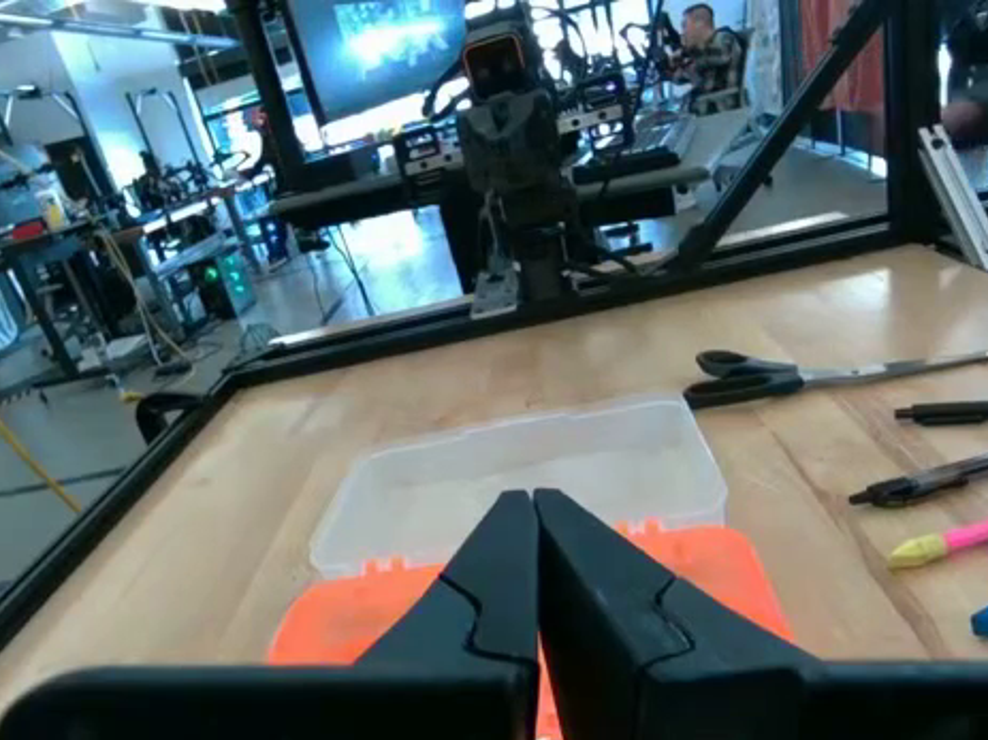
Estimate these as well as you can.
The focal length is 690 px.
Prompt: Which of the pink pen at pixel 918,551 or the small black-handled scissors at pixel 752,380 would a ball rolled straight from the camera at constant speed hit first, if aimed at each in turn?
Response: the pink pen

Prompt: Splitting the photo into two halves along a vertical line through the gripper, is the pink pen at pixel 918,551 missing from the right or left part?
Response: left

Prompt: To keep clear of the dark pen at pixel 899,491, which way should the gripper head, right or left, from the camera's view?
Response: left

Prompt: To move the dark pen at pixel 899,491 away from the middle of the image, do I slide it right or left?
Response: right

